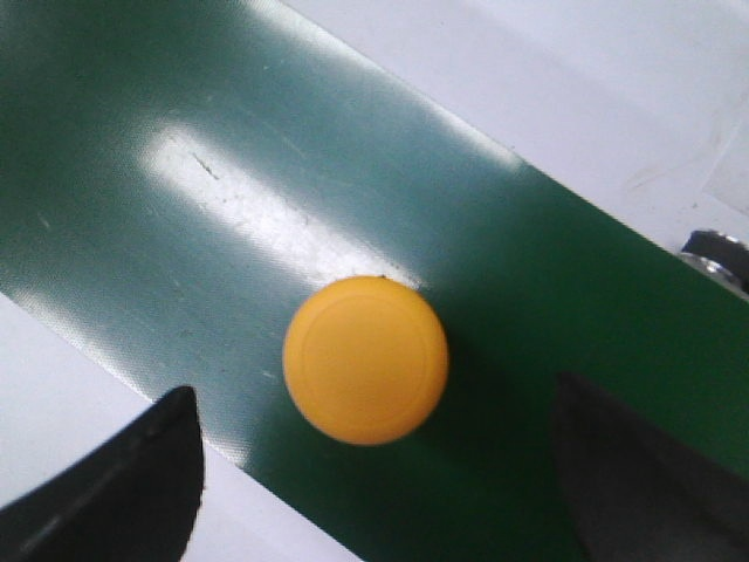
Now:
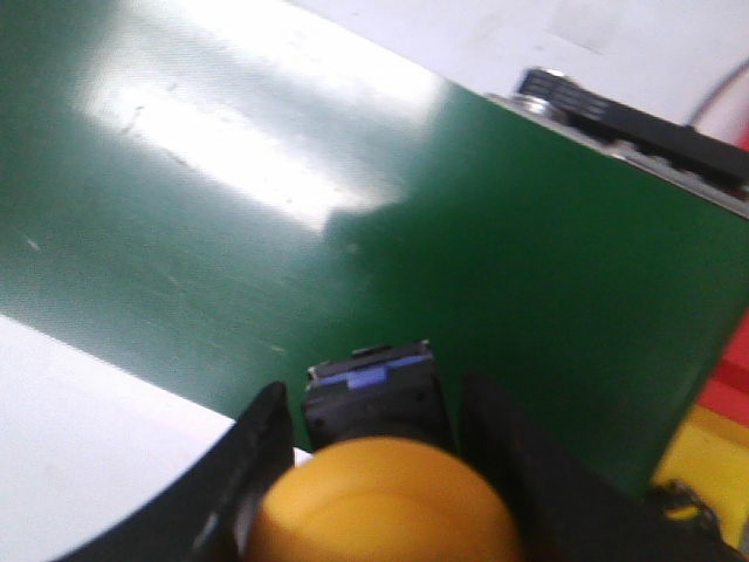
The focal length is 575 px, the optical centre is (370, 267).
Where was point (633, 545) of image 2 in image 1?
on the gripper
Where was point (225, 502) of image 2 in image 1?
on the gripper
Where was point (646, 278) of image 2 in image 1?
out of view
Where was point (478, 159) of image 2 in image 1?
[661, 318]
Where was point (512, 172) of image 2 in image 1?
[696, 338]
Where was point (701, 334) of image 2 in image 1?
out of view
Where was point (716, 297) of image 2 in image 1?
out of view
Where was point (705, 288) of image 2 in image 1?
out of view
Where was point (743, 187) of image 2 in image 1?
out of view
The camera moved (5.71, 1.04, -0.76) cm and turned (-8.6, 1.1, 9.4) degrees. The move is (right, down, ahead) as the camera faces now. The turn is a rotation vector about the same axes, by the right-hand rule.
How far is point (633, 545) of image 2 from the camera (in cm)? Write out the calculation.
In image 1: it moves with the camera, so can't triangulate
Estimated depth ≈ 6.2 cm
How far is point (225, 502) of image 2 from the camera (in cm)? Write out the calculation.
In image 1: it moves with the camera, so can't triangulate
Estimated depth ≈ 7.3 cm
